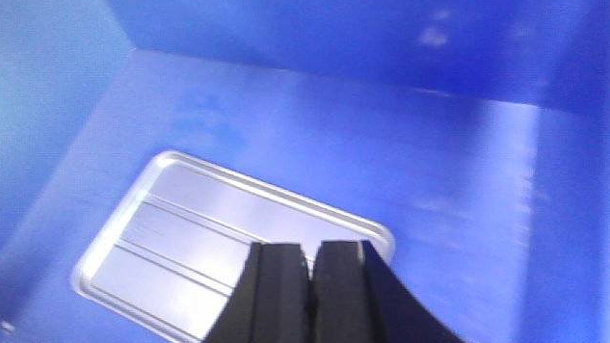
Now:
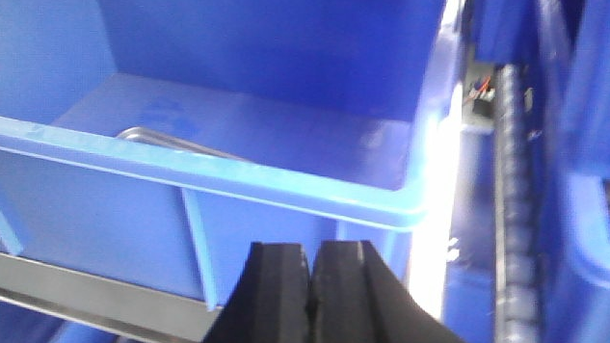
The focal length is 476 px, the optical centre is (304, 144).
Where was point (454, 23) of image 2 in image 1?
out of view
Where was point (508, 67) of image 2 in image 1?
out of view
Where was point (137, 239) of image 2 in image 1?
out of view
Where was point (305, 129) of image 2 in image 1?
[383, 134]
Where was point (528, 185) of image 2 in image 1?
out of view
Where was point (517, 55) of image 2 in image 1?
out of view
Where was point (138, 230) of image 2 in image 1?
out of view
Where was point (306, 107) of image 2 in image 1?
[381, 94]
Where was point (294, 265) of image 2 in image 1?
on the gripper
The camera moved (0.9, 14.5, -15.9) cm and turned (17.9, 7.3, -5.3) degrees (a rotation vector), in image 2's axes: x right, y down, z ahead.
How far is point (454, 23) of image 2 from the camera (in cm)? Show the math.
In image 1: out of view, so can't triangulate
Estimated depth ≈ 42.5 cm
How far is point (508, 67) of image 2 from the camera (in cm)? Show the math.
In image 1: out of view, so can't triangulate
Estimated depth ≈ 70.5 cm
